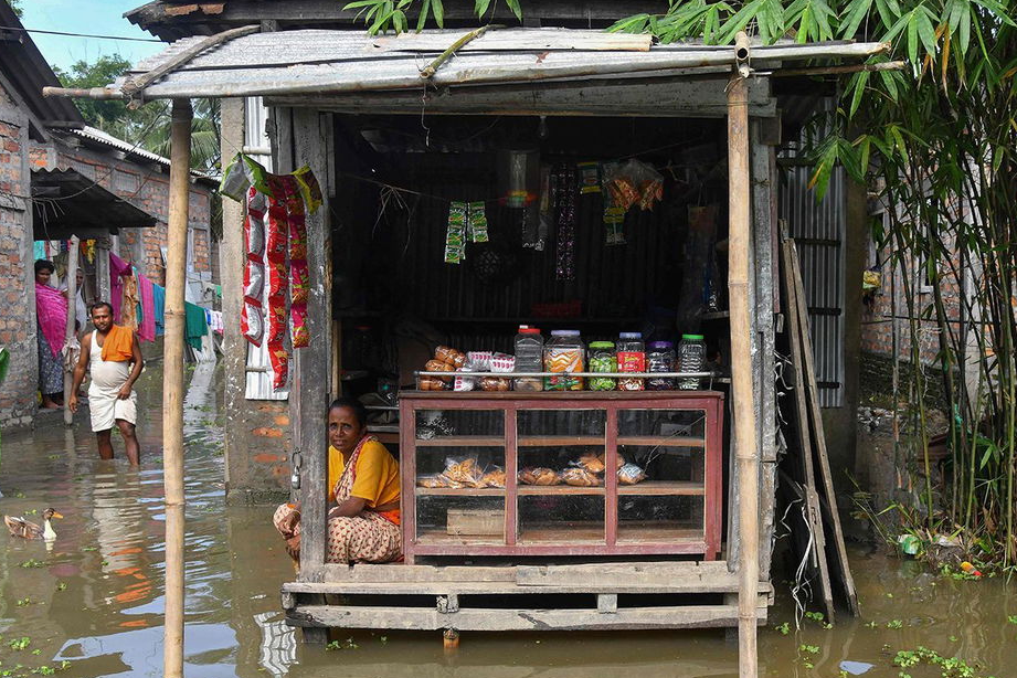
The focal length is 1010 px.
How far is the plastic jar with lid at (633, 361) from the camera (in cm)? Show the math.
Opposite edges: (630, 331), (632, 390)
Actual size ≈ 31.2 cm
Apparent size = √((632 − 630)² + (390 − 331)²) = 59 px
Depth = focal length × actual size / apparent size = 1010 × 31.2 / 59 = 534.1 cm
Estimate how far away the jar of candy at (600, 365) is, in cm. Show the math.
Opposite edges: (602, 340), (602, 391)
Actual size ≈ 26.7 cm
Apparent size = 391 − 340 = 51 px
Depth = focal length × actual size / apparent size = 1010 × 26.7 / 51 = 528.8 cm
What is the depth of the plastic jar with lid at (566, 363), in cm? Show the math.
Opposite edges: (564, 329), (564, 391)
Actual size ≈ 32.4 cm
Apparent size = 391 − 329 = 62 px
Depth = focal length × actual size / apparent size = 1010 × 32.4 / 62 = 527.8 cm
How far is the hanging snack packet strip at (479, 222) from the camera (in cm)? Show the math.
Opposite edges: (475, 201), (478, 243)
Actual size ≈ 26.4 cm
Apparent size = √((478 − 475)² + (243 − 201)²) = 42 px
Depth = focal length × actual size / apparent size = 1010 × 26.4 / 42 = 634.9 cm
